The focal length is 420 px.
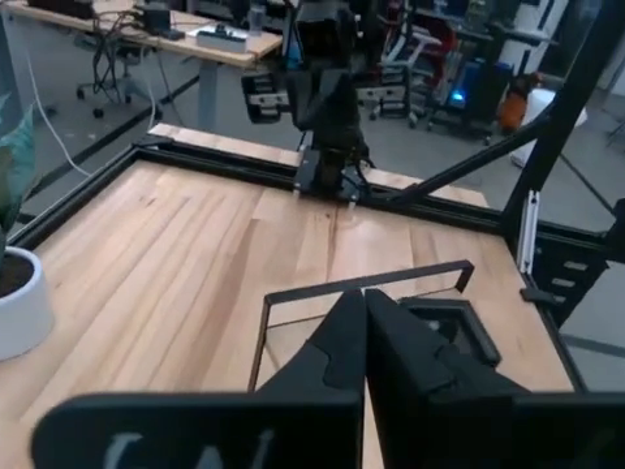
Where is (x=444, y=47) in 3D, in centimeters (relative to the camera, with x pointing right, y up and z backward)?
(118.7, 167.7, -374.1)

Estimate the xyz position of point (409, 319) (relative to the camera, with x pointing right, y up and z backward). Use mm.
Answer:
(20, -17, -84)

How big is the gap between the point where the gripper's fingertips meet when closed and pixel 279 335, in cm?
22.4

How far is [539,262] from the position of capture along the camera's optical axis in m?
0.833

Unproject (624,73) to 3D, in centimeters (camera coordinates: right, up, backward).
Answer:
(348.0, 179.6, -455.2)

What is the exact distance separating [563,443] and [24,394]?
491 mm

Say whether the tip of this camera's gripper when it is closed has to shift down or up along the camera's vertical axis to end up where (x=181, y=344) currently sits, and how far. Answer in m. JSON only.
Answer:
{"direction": "down", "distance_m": 0.104}

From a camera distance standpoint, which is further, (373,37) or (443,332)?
(373,37)

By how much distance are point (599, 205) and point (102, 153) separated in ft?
11.933

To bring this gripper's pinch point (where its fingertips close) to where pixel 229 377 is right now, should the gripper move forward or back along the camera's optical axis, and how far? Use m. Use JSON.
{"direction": "forward", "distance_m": 0.345}

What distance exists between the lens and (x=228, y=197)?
0.767 meters

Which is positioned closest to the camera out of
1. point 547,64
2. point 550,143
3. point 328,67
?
point 328,67

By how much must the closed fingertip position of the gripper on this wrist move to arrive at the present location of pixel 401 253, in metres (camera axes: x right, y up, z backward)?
(0.137, -0.012, -0.601)

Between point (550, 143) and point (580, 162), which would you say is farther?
point (580, 162)

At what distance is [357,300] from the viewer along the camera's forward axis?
0.315 ft

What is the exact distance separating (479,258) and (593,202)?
10.338 feet

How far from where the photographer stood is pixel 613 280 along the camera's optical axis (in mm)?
2482

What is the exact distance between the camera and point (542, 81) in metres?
3.647

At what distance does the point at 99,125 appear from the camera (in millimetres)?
3043

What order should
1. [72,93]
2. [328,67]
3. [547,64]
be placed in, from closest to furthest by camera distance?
1. [328,67]
2. [72,93]
3. [547,64]

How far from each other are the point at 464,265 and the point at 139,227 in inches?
19.02

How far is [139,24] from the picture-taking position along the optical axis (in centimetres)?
204.5

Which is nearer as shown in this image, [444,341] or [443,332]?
[444,341]

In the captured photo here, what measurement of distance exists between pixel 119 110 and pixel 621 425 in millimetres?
3740

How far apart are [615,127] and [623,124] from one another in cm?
7.7

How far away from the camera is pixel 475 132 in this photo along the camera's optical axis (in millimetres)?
3954

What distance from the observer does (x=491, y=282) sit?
685 millimetres
